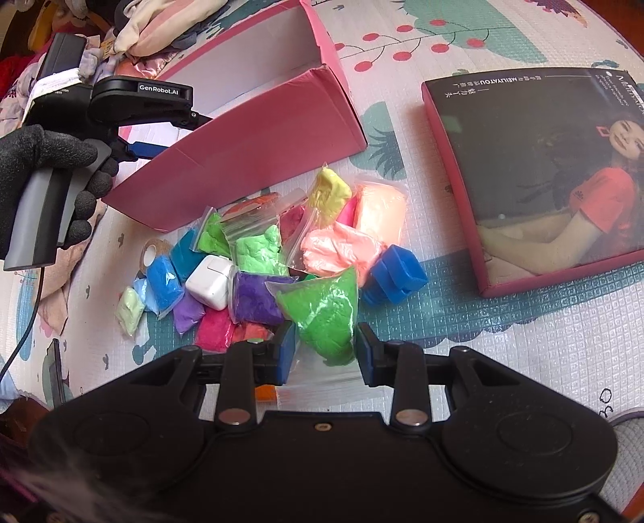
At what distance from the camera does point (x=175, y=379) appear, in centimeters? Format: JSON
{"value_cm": 6.9}
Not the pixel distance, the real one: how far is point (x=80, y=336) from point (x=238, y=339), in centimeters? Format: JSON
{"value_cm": 40.5}
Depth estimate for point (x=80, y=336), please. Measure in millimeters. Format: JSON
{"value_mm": 396}
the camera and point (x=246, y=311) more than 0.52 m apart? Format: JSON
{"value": false}
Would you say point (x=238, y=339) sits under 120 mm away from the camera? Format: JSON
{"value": false}
